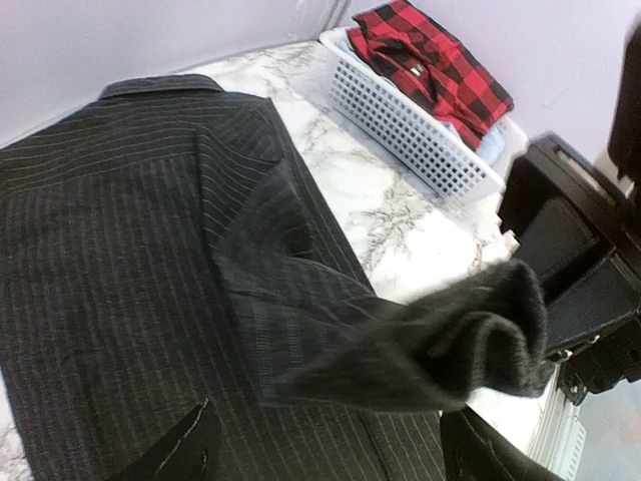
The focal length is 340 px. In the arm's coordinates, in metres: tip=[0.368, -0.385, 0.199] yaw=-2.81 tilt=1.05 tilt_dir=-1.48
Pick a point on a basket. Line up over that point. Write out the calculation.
Basket: pixel (366, 97)
Going straight down, the gripper lands at: (244, 431)
Gap right in the image ≈ 0.107 m
Gap up in the image ≈ 0.405 m
Image right, in the arm's axes = (cos(yaw), sin(yaw)) = (cos(-2.81), sin(-2.81)) = (-0.946, -0.326)
Image up, in the arm's axes = (-sin(yaw), cos(yaw)) = (0.326, -0.946)
Move = gap right × image right + gap up × image up = 0.107 × (-0.946, -0.326) + 0.405 × (0.326, -0.946) = (0.031, -0.418) m
Target = tip + move = (0.368, -0.385) + (0.031, -0.418) = (0.399, -0.803) m
Length of the move = √(0.031² + (-0.418)²) = 0.419 m
Lined up before moving (within 0.02 m)? 0.419 ≥ 0.02, so no
